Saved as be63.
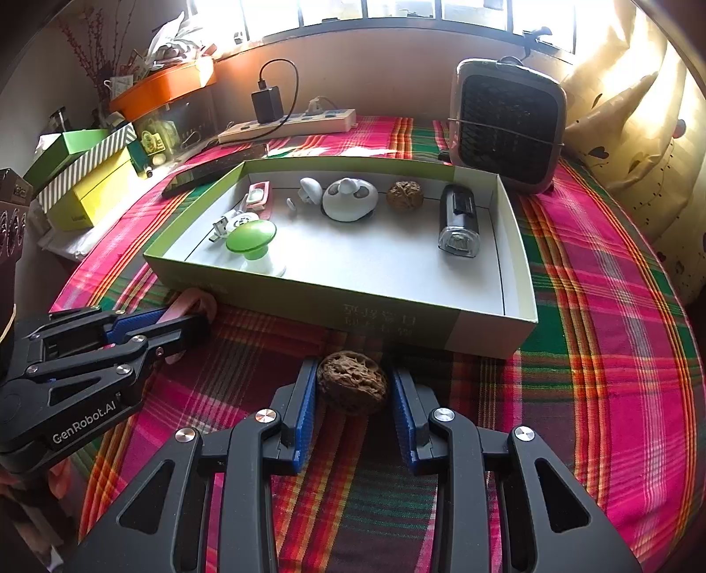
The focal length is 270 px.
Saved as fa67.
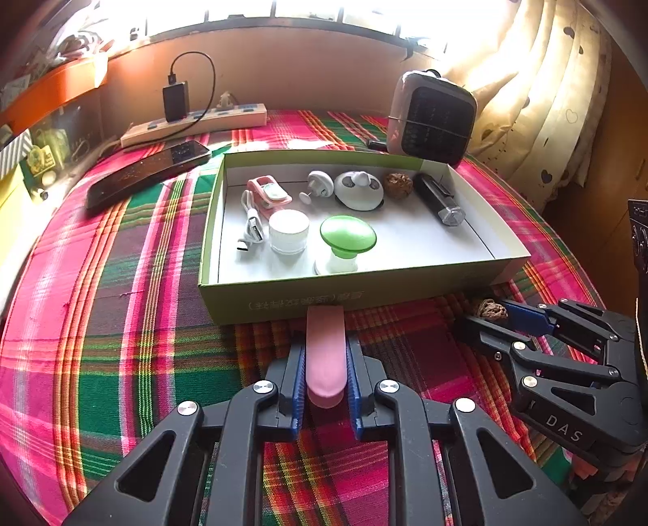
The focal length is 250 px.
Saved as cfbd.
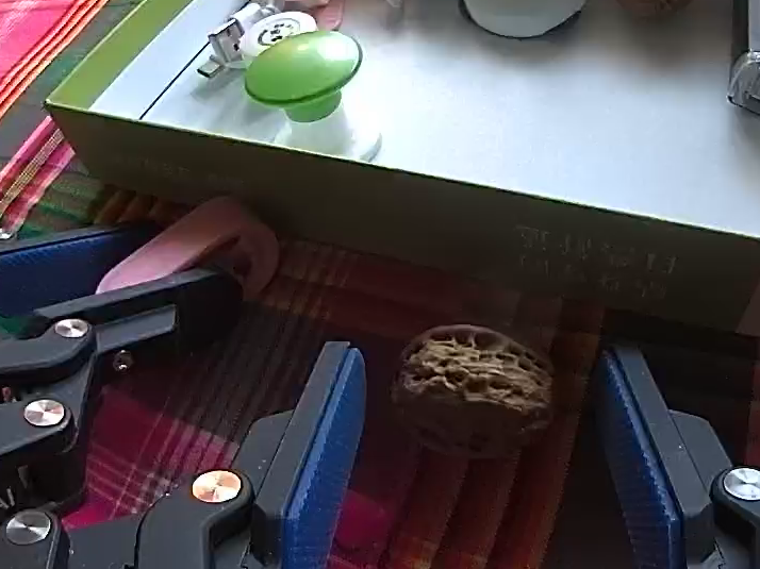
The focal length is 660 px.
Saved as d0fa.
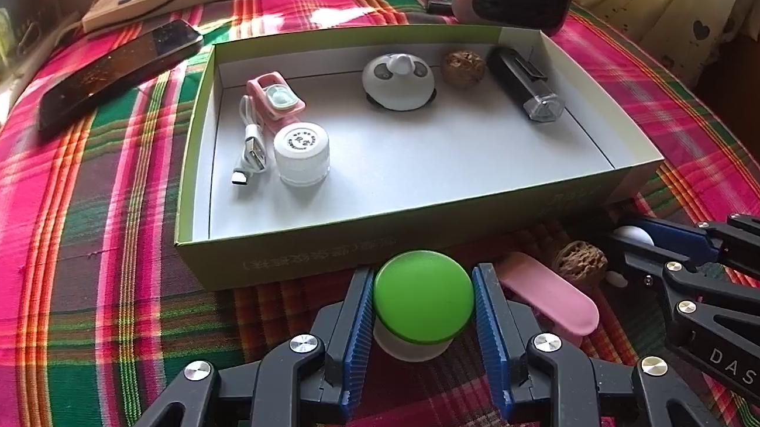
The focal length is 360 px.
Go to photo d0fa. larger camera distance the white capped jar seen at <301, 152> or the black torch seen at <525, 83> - the black torch
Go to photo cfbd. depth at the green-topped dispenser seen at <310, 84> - 16.2 centimetres
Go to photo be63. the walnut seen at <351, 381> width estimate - 2.7 centimetres
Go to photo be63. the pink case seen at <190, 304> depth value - 13.8 centimetres
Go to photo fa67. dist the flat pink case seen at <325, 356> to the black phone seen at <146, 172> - 26.7 centimetres
